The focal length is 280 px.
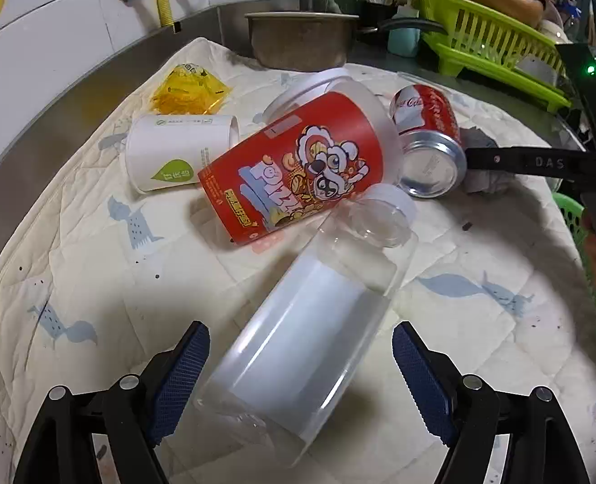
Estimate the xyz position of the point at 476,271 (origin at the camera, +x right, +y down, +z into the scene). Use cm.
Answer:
(13.1, 2.0, 17.3)

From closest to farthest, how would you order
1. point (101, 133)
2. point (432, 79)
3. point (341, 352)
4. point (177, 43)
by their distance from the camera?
point (341, 352) → point (101, 133) → point (177, 43) → point (432, 79)

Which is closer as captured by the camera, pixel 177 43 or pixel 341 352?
pixel 341 352

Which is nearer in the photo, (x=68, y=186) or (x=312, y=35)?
(x=68, y=186)

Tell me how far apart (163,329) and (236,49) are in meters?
0.57

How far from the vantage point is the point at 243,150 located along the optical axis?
154 mm

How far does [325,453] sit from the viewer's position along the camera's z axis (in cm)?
11.5

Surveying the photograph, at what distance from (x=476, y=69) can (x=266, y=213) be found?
0.54 meters

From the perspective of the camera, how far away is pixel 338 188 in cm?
16.5

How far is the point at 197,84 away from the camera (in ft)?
0.84

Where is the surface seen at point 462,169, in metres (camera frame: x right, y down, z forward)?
(0.121, -0.055, 0.175)

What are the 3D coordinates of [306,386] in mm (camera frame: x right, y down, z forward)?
(5, 79, 138)

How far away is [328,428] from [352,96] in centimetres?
19.4

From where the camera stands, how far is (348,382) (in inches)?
5.44

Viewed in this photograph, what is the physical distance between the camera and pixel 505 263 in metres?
0.17

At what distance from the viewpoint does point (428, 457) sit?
10.8cm

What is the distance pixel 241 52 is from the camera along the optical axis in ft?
1.60

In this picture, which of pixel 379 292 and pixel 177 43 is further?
pixel 177 43

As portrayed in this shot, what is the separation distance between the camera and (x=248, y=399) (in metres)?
0.13

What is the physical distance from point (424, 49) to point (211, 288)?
65.3 cm

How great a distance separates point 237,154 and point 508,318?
0.694 feet

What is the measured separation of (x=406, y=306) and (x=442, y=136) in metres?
0.12

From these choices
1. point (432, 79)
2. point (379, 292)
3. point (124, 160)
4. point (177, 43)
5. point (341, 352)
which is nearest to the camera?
point (341, 352)
